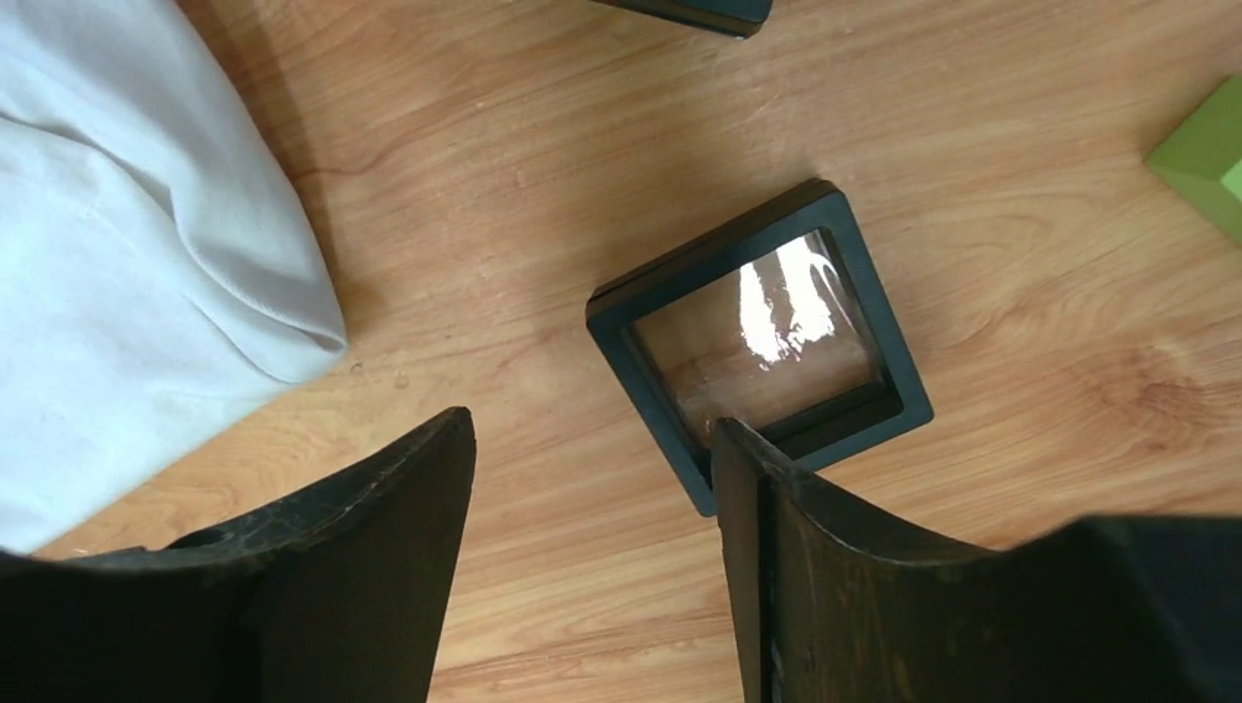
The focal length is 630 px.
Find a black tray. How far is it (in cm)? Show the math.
Location: (866, 308)
Edge pixels: (632, 403), (884, 294)
Span in pixels = sqrt((884 - 632)^2 + (403 - 294)^2) = 275 px
True span: about 7.2 cm
Distance from the camera = focal length * true span / span in pixels = 630 * 7.2 / 275 = 16.5 cm
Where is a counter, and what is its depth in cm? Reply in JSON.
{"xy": [513, 147], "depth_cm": 16.3}
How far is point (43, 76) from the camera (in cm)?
14.1
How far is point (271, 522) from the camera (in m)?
0.08
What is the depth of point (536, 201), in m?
0.17
